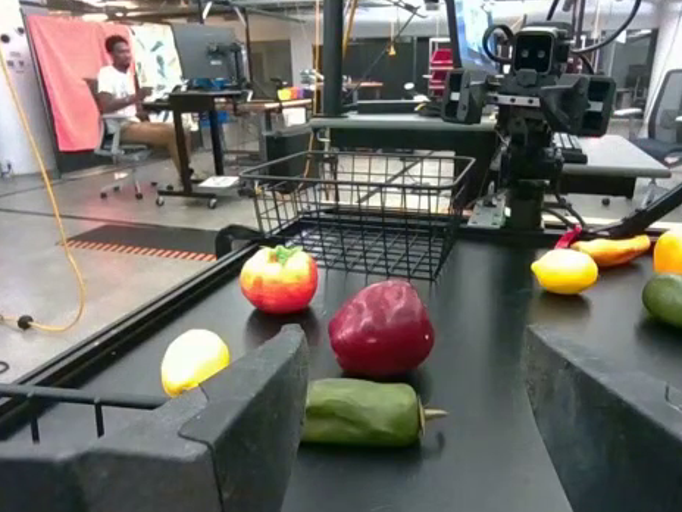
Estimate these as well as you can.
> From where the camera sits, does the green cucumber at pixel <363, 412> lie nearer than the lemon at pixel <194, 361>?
Yep
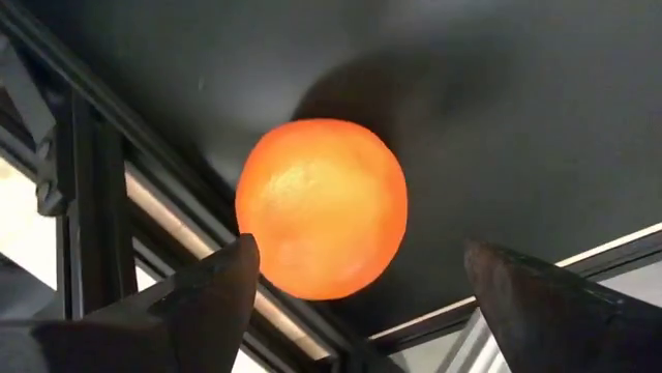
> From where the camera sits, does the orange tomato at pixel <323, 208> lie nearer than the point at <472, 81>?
Yep
